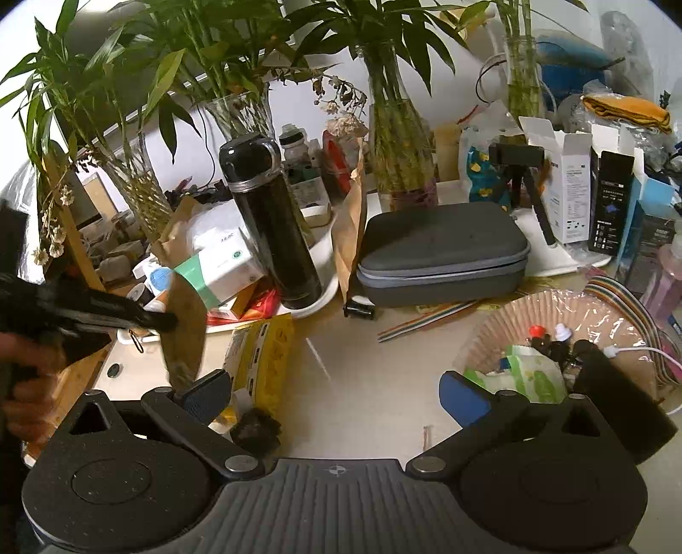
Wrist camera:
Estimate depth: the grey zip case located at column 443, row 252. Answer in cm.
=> 33.9 cm
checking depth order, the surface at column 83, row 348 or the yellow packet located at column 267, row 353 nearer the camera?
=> the yellow packet located at column 267, row 353
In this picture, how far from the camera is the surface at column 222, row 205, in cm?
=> 57.6 cm
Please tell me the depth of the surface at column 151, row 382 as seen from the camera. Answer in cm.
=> 41.7 cm
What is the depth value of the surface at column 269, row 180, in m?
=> 0.329 m
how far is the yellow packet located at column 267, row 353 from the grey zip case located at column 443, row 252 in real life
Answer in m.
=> 0.226 m
